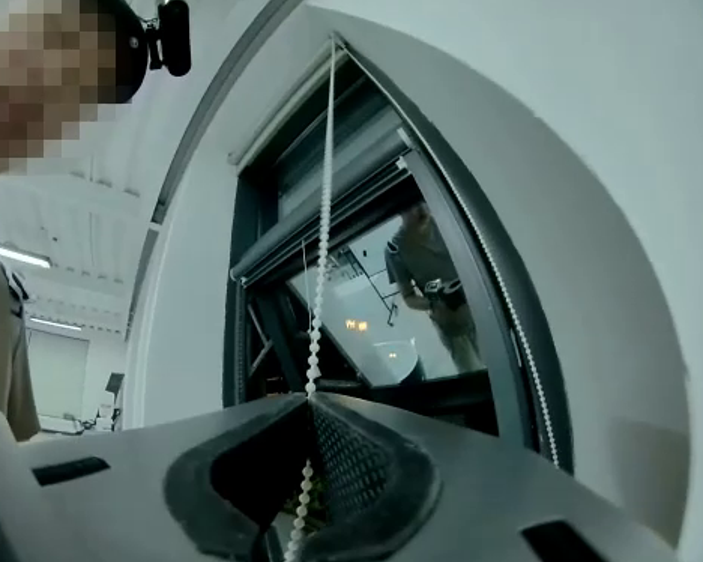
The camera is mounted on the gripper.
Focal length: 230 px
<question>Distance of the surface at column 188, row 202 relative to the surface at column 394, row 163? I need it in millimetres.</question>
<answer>Approx. 795 mm</answer>
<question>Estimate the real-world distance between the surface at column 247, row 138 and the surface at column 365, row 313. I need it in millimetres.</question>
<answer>Approx. 1058 mm</answer>
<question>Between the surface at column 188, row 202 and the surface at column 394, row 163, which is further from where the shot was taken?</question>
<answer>The surface at column 188, row 202</answer>
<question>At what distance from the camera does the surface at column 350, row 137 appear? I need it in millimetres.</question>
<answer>Approx. 984 mm</answer>
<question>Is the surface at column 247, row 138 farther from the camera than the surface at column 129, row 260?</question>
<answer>Nope</answer>
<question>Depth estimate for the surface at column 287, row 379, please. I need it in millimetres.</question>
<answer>Approx. 797 mm</answer>
